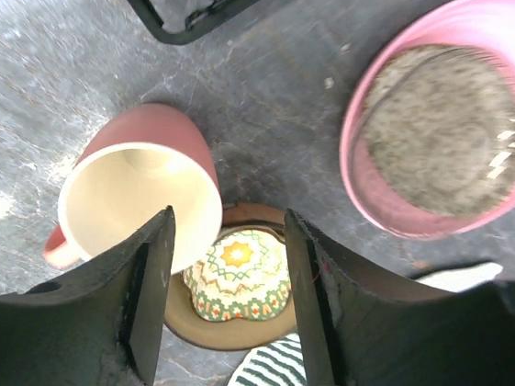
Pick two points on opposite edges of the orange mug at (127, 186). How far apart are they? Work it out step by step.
Real size ≈ 7.3 cm
Endpoints: (64, 183), (217, 191)
Size in the image = √((217 - 64)² + (191 - 183)²) = 153 px
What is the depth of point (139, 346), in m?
0.091
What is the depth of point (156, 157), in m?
0.276
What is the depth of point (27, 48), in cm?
23.5
